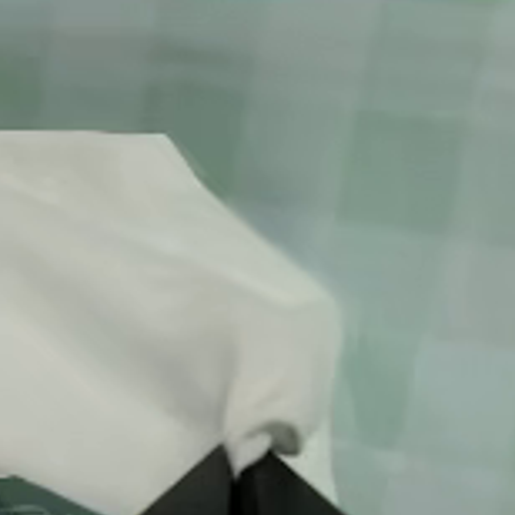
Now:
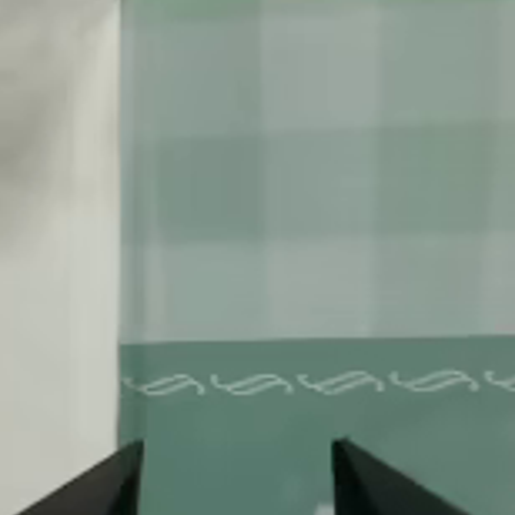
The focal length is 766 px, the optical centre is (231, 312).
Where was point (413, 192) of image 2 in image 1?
out of view
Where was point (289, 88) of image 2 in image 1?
out of view
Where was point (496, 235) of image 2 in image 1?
out of view
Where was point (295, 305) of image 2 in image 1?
out of view
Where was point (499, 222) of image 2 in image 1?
out of view
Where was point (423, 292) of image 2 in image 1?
out of view
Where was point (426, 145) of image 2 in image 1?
out of view
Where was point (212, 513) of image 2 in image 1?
out of view
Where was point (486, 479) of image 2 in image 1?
out of view
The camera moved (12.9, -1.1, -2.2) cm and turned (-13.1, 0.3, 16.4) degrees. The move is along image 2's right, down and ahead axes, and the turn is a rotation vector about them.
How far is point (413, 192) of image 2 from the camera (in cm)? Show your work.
Match in image 1: out of view, so can't triangulate
Depth ≈ 28.8 cm
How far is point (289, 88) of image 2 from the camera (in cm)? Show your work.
Match in image 1: out of view, so can't triangulate
Depth ≈ 28.1 cm
